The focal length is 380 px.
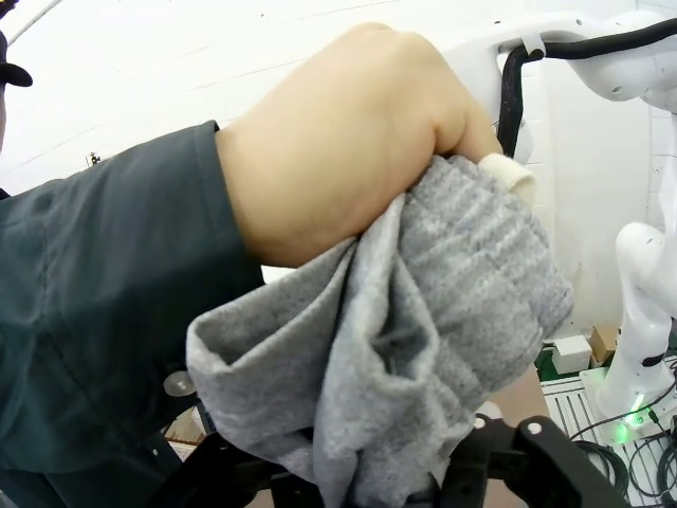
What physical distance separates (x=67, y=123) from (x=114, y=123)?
0.417 m

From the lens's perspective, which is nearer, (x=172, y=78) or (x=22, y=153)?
(x=172, y=78)

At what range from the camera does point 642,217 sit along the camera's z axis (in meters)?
1.400

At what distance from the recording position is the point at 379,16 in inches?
53.24

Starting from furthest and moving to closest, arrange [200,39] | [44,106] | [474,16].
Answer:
[44,106] → [200,39] → [474,16]

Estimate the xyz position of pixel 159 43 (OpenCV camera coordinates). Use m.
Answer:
(-0.872, -1.053, 1.521)

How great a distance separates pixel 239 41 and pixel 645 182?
6.478 feet

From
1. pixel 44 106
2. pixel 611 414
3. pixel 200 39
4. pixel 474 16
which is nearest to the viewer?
pixel 611 414

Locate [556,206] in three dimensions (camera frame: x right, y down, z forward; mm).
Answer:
(973, -232, 1494)

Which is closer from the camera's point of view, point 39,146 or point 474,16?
point 474,16

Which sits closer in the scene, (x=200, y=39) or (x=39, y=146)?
(x=200, y=39)

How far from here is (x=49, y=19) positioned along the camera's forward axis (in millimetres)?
1506

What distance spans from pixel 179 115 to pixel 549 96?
5.538 feet

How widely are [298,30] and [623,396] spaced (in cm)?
168.3

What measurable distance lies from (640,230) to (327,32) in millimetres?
1397

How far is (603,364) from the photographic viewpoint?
4.204ft

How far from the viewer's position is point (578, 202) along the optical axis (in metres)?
1.461

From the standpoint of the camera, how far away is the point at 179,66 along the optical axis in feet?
5.111

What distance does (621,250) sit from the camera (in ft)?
1.847

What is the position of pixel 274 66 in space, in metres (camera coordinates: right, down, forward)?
(-0.275, -0.842, 1.509)

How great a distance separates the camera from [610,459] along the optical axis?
514mm

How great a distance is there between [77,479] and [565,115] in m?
1.846

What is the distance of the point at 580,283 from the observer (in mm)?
1586
